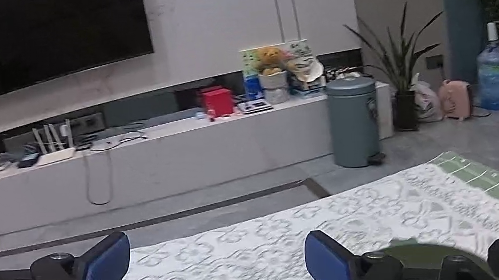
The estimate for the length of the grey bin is 0.43 m.
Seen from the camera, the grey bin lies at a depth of 1.65 m.
